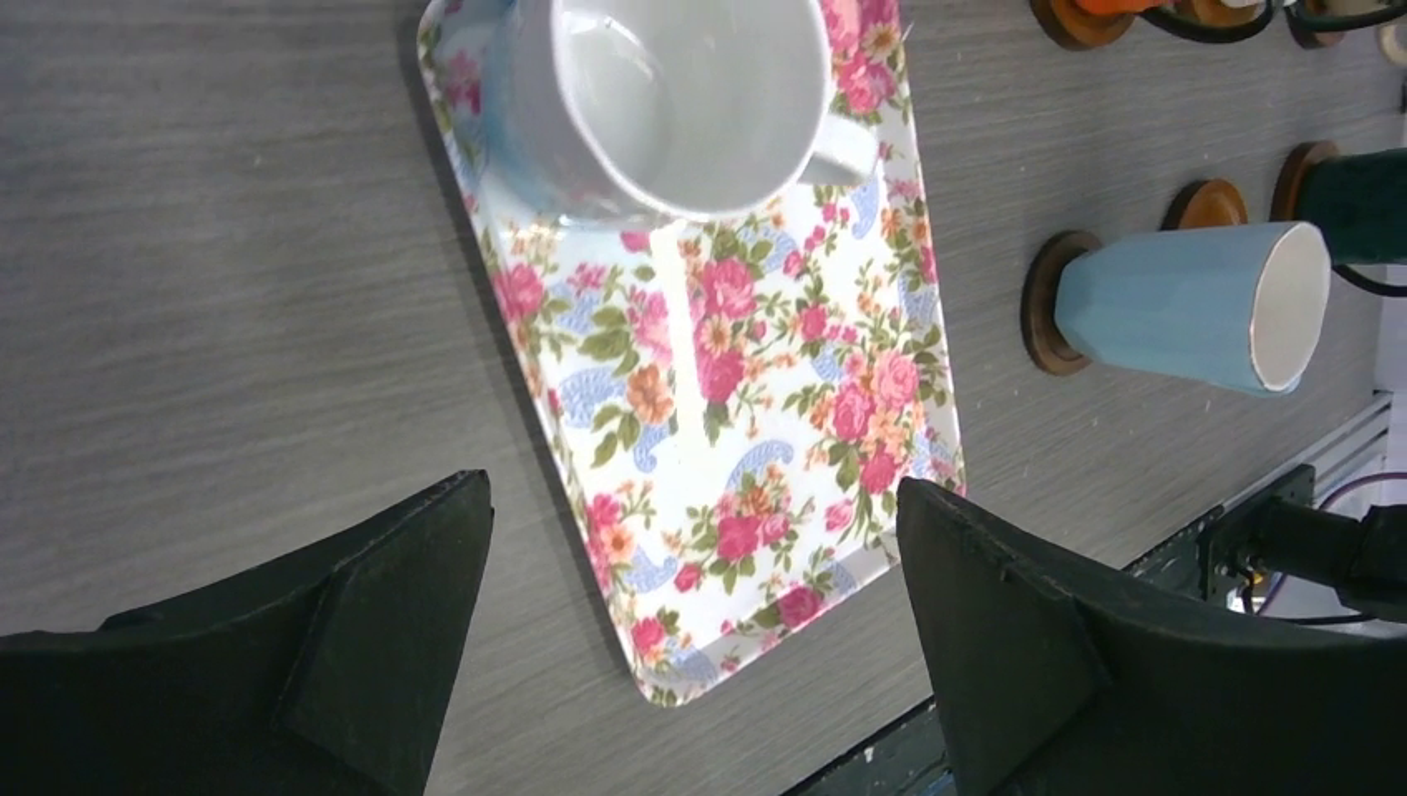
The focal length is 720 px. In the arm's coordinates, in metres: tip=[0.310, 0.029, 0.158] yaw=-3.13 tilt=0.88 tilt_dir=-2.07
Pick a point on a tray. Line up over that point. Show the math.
Tray: at (730, 344)
Where the gripper would land: (502, 403)
Error right in the image ≈ 0.101 m
Error up in the image ≈ 0.021 m
Image right, in the arm's axes = (cos(yaw), sin(yaw)) = (cos(-3.13), sin(-3.13)) = (-1.000, -0.012)
Image up, in the arm's axes = (-sin(yaw), cos(yaw)) = (0.012, -1.000)
Move = error right × image right + error up × image up = 0.101 × (-1.000, -0.012) + 0.021 × (0.012, -1.000) = (-0.101, -0.022) m
New position = tip + move = (0.310, 0.029) + (-0.101, -0.022) = (0.209, 0.007) m
Distance to move = √((-0.101)² + (-0.022)²) = 0.103 m
Lined up before the move (within 0.02 m)? 0.103 ≥ 0.02, so no
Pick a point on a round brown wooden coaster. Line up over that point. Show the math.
Round brown wooden coaster: at (1057, 357)
Where the gripper would land: (502, 403)
Error right in the image ≈ 0.343 m
Error up in the image ≈ 0.007 m
Image right, in the arm's axes = (cos(yaw), sin(yaw)) = (cos(-3.13), sin(-3.13)) = (-1.000, -0.012)
Image up, in the arm's axes = (-sin(yaw), cos(yaw)) = (0.012, -1.000)
Move = error right × image right + error up × image up = 0.343 × (-1.000, -0.012) + 0.007 × (0.012, -1.000) = (-0.343, -0.011) m
New position = tip + move = (0.310, 0.029) + (-0.343, -0.011) = (-0.033, 0.018) m
Distance to move = √((-0.343)² + (-0.011)²) = 0.343 m
Lined up before the move (within 0.02 m)? 0.343 ≥ 0.02, so no
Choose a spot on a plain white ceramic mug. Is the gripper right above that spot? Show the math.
Plain white ceramic mug: at (657, 98)
Where the gripper would land: (502, 403)
Error right in the image ≈ 0.063 m
Error up in the image ≈ 0.120 m
Image right, in the arm's axes = (cos(yaw), sin(yaw)) = (cos(-3.13), sin(-3.13)) = (-1.000, -0.012)
Image up, in the arm's axes = (-sin(yaw), cos(yaw)) = (0.012, -1.000)
Move = error right × image right + error up × image up = 0.063 × (-1.000, -0.012) + 0.120 × (0.012, -1.000) = (-0.062, -0.121) m
New position = tip + move = (0.310, 0.029) + (-0.062, -0.121) = (0.248, -0.092) m
Distance to move = √((-0.062)² + (-0.121)²) = 0.136 m
Lined up (within 0.02 m)? 0.136 ≥ 0.02, so no
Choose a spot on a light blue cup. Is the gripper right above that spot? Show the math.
Light blue cup: at (1188, 302)
Where the gripper would land: (502, 403)
Error right in the image ≈ 0.319 m
Error up in the image ≈ 0.040 m
Image right, in the arm's axes = (cos(yaw), sin(yaw)) = (cos(-3.13), sin(-3.13)) = (-1.000, -0.012)
Image up, in the arm's axes = (-sin(yaw), cos(yaw)) = (0.012, -1.000)
Move = error right × image right + error up × image up = 0.319 × (-1.000, -0.012) + 0.040 × (0.012, -1.000) = (-0.319, -0.044) m
New position = tip + move = (0.310, 0.029) + (-0.319, -0.044) = (-0.009, -0.015) m
Distance to move = √((-0.319)² + (-0.044)²) = 0.322 m
Lined up (within 0.02 m)? 0.322 ≥ 0.02, so no
